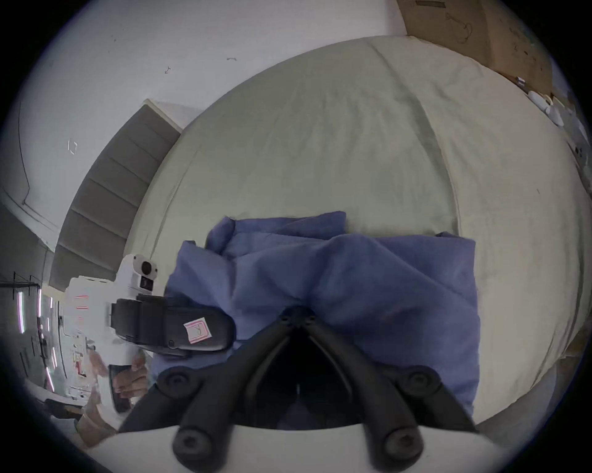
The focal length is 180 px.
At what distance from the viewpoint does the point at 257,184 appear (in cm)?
20.1

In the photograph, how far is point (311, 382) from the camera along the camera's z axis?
0.228ft

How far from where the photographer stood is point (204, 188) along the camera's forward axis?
0.269 m

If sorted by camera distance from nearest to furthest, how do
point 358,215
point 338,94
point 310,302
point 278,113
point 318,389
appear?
point 318,389
point 310,302
point 358,215
point 338,94
point 278,113

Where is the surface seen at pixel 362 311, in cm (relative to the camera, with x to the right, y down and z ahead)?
(3.9, 4.4, 9.2)

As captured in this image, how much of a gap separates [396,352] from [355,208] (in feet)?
0.352

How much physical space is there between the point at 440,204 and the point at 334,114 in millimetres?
180

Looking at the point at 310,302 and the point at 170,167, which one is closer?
the point at 310,302

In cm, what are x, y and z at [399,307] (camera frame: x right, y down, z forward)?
(5.9, 4.0, 8.3)

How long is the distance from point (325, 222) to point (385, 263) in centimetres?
5.7

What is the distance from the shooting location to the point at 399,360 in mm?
68

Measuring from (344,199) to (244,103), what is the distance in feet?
1.555

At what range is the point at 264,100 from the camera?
0.333 m

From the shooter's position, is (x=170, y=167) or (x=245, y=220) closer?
(x=245, y=220)

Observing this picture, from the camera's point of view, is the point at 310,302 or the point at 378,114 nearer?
the point at 310,302

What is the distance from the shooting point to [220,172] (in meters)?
0.262

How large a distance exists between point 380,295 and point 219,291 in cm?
11.3

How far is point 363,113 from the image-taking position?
174 mm

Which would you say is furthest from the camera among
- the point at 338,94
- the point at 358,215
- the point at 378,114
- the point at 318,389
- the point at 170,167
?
the point at 170,167

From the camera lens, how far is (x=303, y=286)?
10.7 cm

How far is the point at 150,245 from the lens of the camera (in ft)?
1.033

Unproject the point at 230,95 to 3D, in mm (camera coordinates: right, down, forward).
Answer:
(-308, -668, 609)

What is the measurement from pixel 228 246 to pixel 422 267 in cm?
16.8
